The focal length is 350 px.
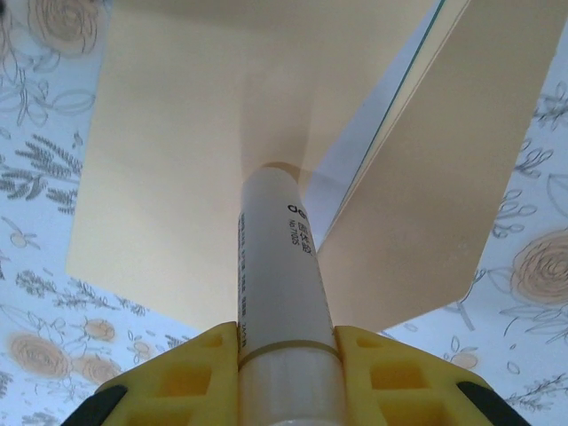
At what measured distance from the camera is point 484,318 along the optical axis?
0.162m

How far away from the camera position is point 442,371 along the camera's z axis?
67 mm

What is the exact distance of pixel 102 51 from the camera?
13.0 centimetres

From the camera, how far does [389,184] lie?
5.40 inches

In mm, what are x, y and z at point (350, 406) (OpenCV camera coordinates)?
(12, 36, 64)

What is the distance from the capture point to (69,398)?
0.772ft

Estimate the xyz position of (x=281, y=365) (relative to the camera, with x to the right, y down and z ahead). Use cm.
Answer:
(-0.1, 3.1, 7.1)

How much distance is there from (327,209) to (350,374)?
8.4cm

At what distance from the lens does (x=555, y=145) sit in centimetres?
12.4

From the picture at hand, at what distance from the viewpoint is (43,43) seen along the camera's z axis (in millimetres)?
131

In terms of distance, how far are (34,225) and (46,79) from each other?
75mm

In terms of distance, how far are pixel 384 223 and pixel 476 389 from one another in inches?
3.50

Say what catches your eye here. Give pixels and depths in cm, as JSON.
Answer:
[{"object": "glue stick", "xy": [276, 248], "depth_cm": 9.9}, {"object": "open tan envelope", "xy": [169, 160], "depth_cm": 14.5}, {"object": "letter", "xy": [341, 169], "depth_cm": 13.6}]

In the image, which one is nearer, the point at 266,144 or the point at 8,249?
the point at 266,144

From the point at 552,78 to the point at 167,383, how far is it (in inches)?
5.77

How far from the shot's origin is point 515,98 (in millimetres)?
119

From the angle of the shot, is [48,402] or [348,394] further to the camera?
[48,402]

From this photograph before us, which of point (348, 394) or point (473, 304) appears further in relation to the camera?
point (473, 304)
